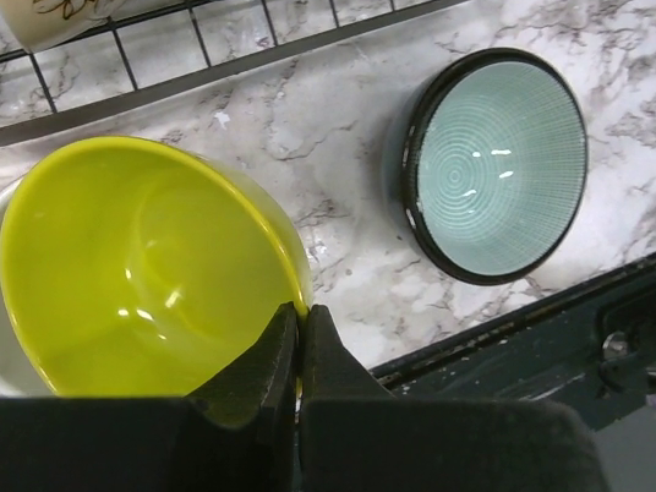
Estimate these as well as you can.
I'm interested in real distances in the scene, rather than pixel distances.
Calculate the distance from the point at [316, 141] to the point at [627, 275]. Close to 30.3 centimetres.
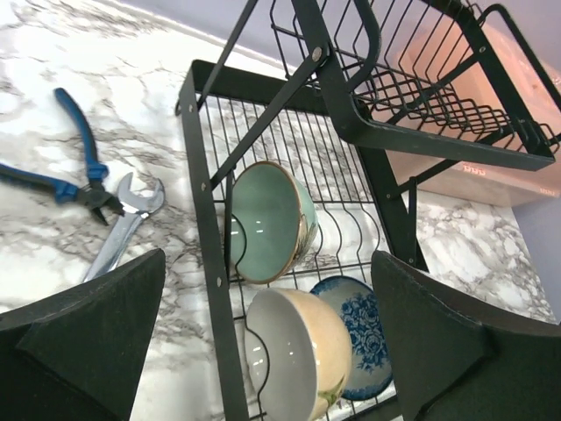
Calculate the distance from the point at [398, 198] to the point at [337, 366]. Close to 28.2 centimetres.
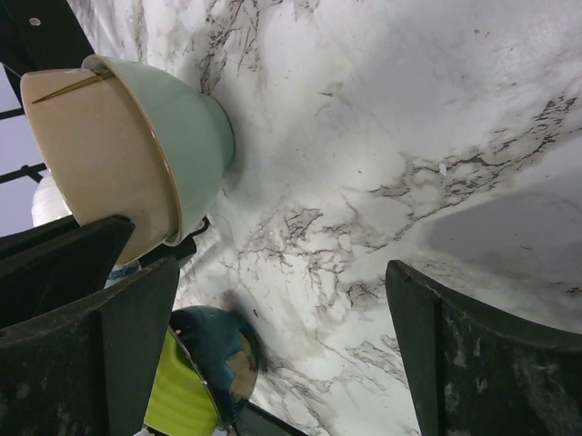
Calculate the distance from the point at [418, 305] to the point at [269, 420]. Close to 41.1 centimetres.
